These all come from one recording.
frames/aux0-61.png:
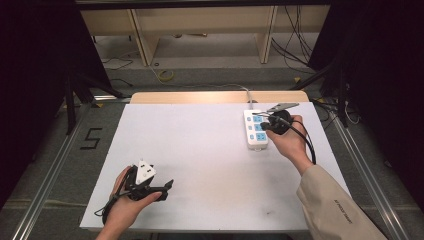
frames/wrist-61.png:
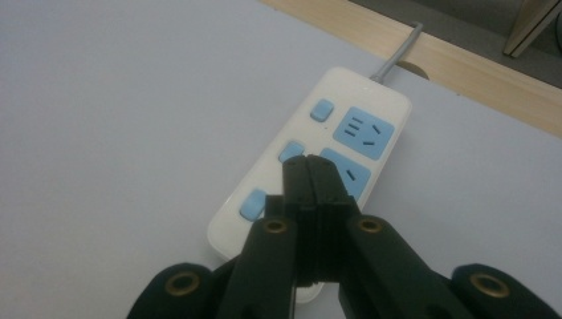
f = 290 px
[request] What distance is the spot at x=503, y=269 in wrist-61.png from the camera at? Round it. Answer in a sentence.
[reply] The distance between the lens and the spot at x=503, y=269 in wrist-61.png is 0.19 metres.
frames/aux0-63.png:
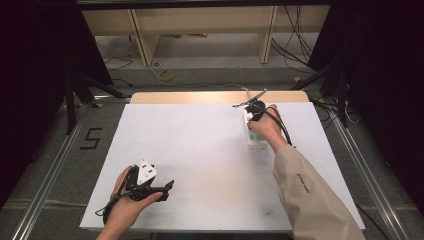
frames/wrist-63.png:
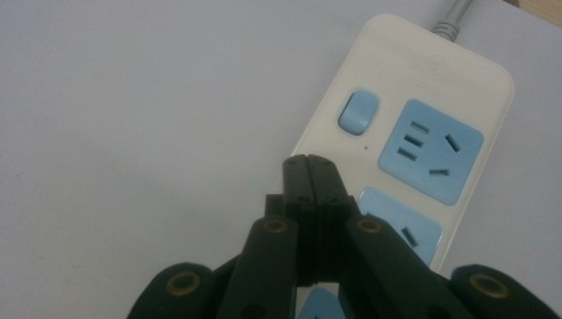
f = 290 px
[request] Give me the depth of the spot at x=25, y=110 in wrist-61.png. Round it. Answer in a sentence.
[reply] From where the picture was taken, the spot at x=25, y=110 in wrist-61.png is about 0.23 metres away.
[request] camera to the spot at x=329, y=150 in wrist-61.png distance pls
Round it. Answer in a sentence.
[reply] The spot at x=329, y=150 in wrist-61.png appears at a camera distance of 0.19 metres.
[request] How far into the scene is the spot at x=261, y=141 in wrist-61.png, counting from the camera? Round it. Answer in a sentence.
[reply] The camera is separated from the spot at x=261, y=141 in wrist-61.png by 0.23 metres.
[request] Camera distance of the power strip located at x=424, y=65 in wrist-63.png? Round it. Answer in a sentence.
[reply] The power strip located at x=424, y=65 in wrist-63.png lies at roughly 0.12 metres from the camera.
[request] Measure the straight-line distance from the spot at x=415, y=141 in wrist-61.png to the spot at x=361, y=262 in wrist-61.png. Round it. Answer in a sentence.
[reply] The real-world distance between the spot at x=415, y=141 in wrist-61.png and the spot at x=361, y=262 in wrist-61.png is approximately 0.20 metres.
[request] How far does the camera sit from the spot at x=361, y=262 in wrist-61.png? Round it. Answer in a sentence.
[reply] As far as I can tell, the spot at x=361, y=262 in wrist-61.png is 0.06 metres from the camera.
